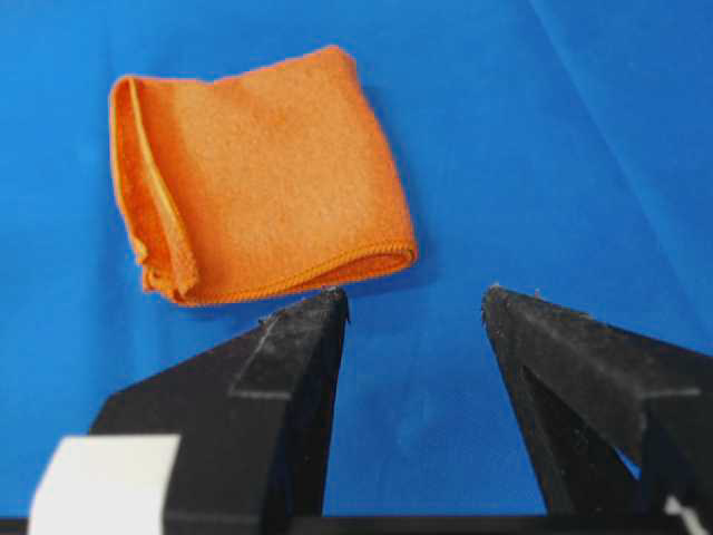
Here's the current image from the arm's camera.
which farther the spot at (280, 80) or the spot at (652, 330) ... The spot at (280, 80)
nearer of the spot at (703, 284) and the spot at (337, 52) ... The spot at (703, 284)
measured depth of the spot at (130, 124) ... 40.4 centimetres
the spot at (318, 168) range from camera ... 38.3 centimetres
